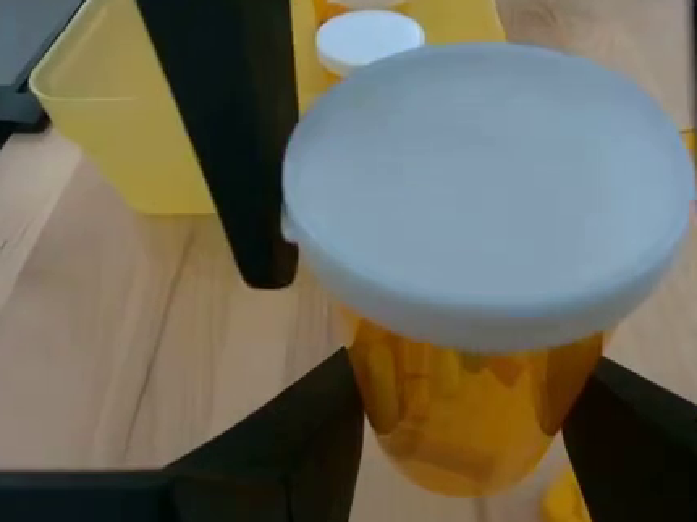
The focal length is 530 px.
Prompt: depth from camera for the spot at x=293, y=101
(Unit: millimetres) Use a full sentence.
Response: Looking through the camera, the spot at x=293, y=101 is about 80 millimetres away.

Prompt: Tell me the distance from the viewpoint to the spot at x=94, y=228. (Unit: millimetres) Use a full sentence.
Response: Measured from the camera, the spot at x=94, y=228 is 254 millimetres away.

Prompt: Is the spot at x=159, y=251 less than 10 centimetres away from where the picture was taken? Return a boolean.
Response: False

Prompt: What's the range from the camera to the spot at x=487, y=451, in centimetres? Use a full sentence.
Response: The distance from the camera to the spot at x=487, y=451 is 7.6 centimetres.

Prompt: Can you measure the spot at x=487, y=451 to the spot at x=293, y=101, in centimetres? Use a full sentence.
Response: Taking depth into account, the spot at x=487, y=451 and the spot at x=293, y=101 are 6.0 centimetres apart.

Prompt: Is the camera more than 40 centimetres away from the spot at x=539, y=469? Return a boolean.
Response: False

